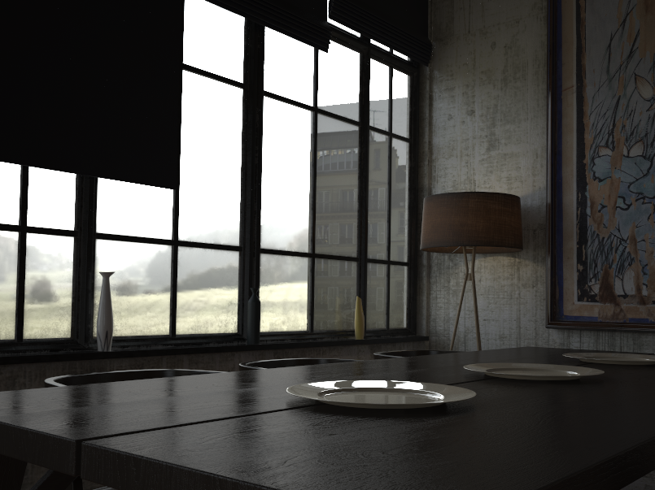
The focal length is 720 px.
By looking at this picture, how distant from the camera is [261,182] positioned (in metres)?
4.71

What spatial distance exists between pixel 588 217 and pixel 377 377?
10.3 feet

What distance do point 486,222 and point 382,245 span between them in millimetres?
1006

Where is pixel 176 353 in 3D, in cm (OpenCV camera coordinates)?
(-83, 60, 396)

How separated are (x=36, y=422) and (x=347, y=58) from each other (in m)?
4.36

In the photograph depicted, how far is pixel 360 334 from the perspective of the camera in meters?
5.26

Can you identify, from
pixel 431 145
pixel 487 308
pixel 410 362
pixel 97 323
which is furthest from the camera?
pixel 431 145

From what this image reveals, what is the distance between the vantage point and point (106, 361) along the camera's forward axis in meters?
3.70

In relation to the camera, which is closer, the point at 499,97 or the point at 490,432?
the point at 490,432

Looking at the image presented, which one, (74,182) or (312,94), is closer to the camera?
(74,182)

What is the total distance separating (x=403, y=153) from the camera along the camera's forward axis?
5.99 m

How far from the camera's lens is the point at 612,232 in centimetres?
501

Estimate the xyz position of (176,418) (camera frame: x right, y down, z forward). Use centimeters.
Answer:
(-34, 39, 164)

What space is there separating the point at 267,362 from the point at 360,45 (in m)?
3.03

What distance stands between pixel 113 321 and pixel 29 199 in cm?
76

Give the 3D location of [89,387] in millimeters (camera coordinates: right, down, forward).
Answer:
(-718, 431, 2189)

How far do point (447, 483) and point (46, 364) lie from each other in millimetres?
2832

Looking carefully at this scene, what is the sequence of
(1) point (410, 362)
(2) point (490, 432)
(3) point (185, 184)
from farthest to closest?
(3) point (185, 184)
(1) point (410, 362)
(2) point (490, 432)

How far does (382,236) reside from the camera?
5.73m

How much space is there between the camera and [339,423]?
1.59m

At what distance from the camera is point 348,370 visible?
285cm

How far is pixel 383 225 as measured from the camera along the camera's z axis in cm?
574

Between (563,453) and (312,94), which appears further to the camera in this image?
(312,94)
